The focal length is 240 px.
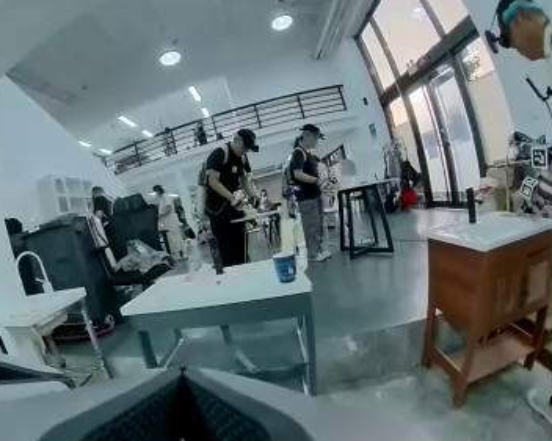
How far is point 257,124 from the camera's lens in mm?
6615

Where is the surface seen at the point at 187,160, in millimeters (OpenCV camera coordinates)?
(-2277, -1661, 6042)

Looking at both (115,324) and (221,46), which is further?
(221,46)

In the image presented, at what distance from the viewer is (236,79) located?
21.334 feet

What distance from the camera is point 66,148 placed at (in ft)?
9.652

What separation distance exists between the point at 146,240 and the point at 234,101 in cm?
585.9

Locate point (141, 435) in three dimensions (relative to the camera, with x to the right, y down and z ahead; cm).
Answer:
(-4.3, 8.0, 5.7)

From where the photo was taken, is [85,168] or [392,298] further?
[85,168]

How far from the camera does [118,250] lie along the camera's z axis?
1.919 meters

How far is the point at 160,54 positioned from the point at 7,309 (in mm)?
6849

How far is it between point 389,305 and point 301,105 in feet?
20.626

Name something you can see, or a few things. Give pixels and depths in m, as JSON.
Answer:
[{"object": "cup", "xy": [286, 267], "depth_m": 0.790}]

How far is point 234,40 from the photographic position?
559.7 cm

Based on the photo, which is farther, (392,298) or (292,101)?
(292,101)

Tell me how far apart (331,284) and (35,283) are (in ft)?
8.411

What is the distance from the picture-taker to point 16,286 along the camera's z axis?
1036 mm

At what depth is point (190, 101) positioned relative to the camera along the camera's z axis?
6464mm

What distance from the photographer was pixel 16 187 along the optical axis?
179.2 centimetres
